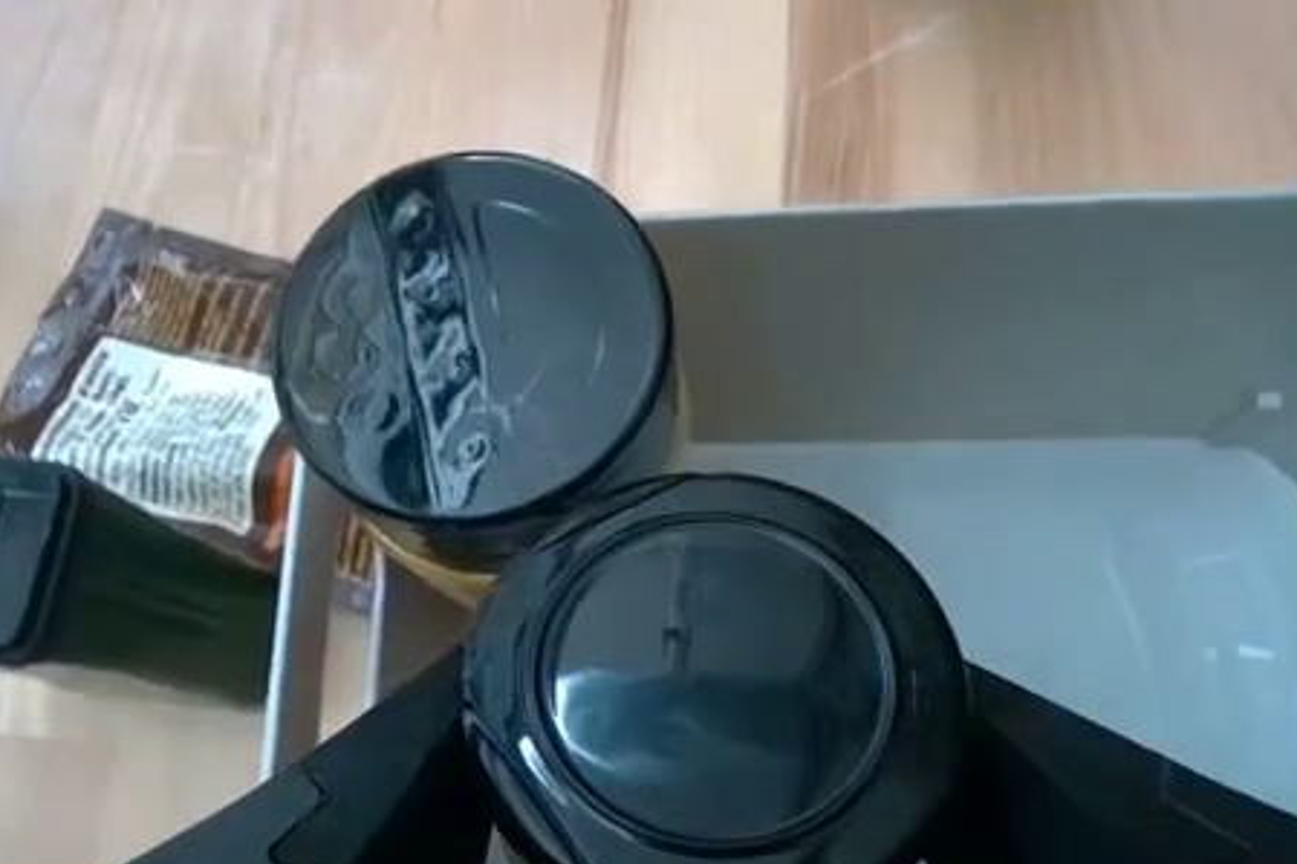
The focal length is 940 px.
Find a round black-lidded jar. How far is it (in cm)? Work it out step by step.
Pixel: (472, 313)
Edges: (305, 454), (648, 246)
Size in pixels = √((648 − 305)² + (454 − 246)²) = 401 px
Real size ≈ 4.1 cm
Depth = focal length × real size / size in pixels = 940 × 4.1 / 401 = 9.6 cm
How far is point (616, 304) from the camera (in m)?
0.096
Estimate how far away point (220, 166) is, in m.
0.247
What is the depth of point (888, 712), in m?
0.078
